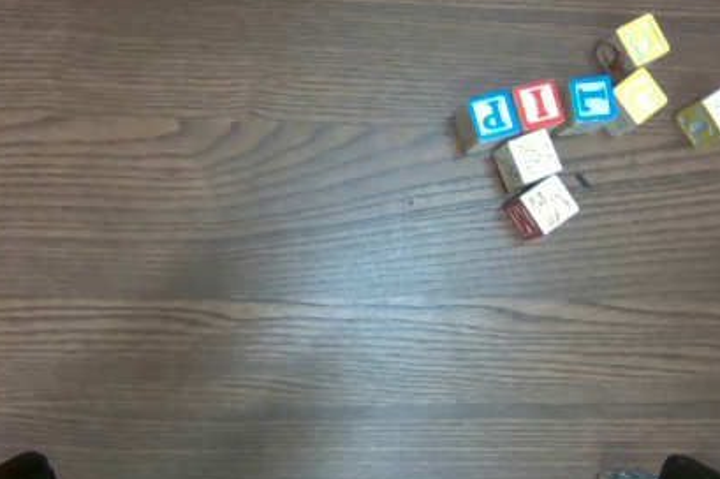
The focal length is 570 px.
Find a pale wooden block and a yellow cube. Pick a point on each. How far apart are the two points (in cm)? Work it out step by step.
Pale wooden block: at (525, 159), depth ≈ 37.6 cm
Yellow cube: at (634, 46), depth ≈ 38.9 cm
Offset in the image plane ≈ 11.3 cm
Depth offset = 38.9 - 37.6 = 1.3 cm
Total distance = √(offset in the image plane² + depth offset²) = √(11.3² + 1.3²) = 11.4 cm
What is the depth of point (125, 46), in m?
0.385
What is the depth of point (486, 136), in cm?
37.4
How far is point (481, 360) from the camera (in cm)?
39.5
